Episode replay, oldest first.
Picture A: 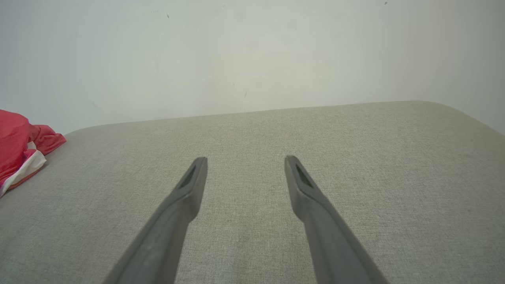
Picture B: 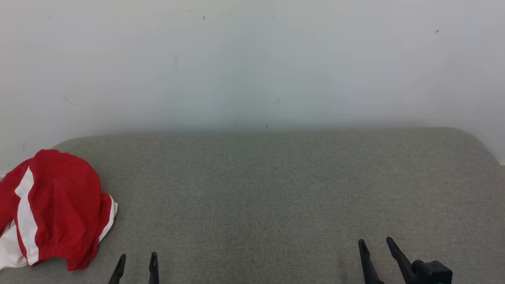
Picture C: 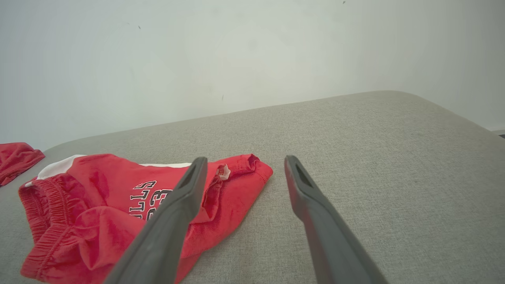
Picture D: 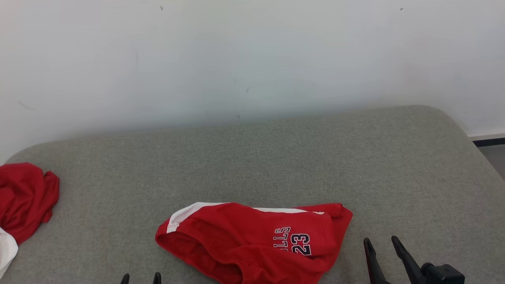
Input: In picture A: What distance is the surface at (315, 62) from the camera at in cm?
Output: 54.4 cm.
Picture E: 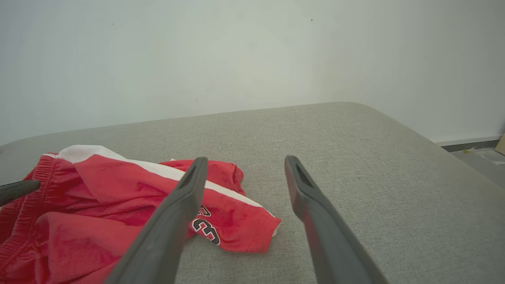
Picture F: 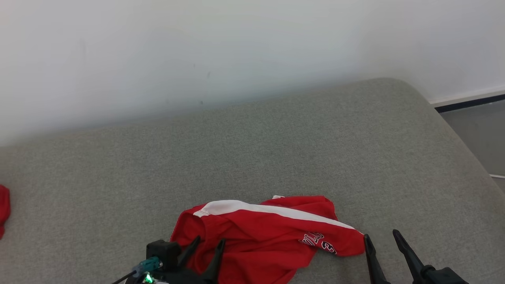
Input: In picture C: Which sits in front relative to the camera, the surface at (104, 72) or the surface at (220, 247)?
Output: The surface at (220, 247).
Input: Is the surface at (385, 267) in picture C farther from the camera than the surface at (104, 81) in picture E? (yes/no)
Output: No.
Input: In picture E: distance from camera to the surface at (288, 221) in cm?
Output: 21.1 cm.
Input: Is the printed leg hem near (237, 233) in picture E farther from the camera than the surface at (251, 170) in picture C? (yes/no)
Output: No.
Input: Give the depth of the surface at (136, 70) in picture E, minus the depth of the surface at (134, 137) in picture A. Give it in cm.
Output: 17.7 cm.
